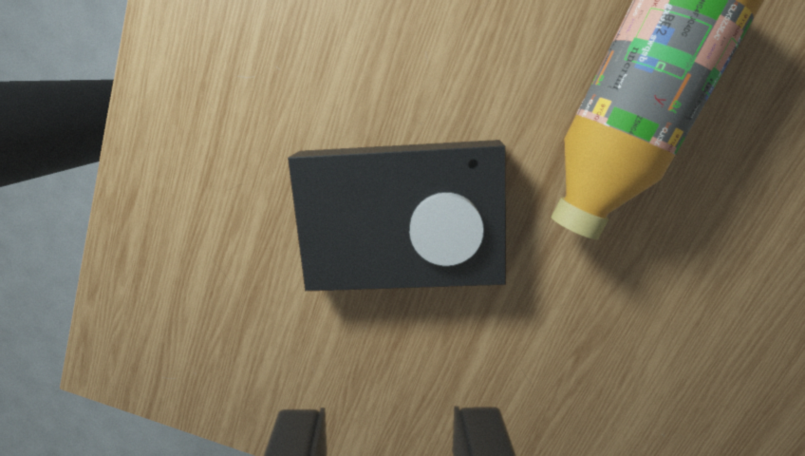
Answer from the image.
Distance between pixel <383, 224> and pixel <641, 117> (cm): 15.4 cm
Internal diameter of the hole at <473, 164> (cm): 0.6 cm
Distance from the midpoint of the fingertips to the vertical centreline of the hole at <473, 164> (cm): 5.3 cm
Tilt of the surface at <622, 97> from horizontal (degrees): 40°
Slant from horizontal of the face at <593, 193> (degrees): 34°
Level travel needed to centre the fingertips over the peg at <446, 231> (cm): 1.9 cm
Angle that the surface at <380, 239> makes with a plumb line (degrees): 90°
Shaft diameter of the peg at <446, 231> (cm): 4.4 cm
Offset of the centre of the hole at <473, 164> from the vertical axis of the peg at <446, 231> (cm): 4.2 cm
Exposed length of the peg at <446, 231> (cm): 0.8 cm
